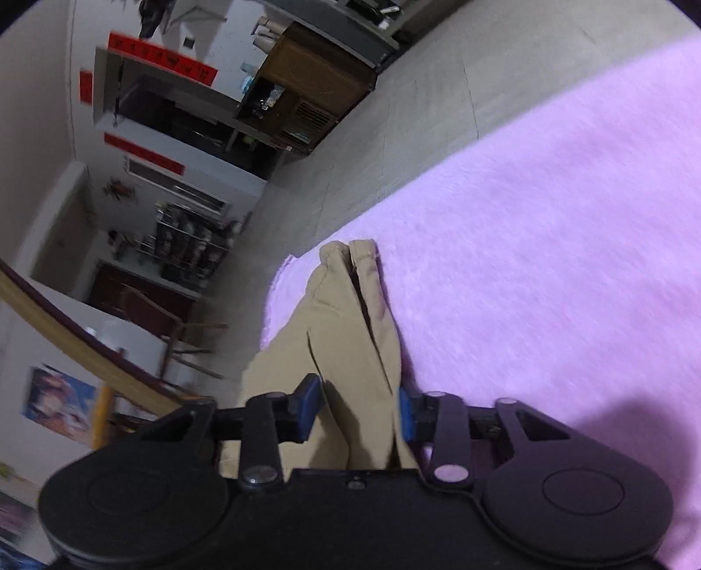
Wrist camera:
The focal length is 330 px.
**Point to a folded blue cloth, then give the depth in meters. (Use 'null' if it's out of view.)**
null

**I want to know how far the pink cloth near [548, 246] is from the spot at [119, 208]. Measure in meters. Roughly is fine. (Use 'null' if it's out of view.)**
4.9 metres

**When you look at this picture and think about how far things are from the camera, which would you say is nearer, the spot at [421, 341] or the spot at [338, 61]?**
the spot at [421, 341]

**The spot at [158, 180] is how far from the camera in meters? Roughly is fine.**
3.0 metres

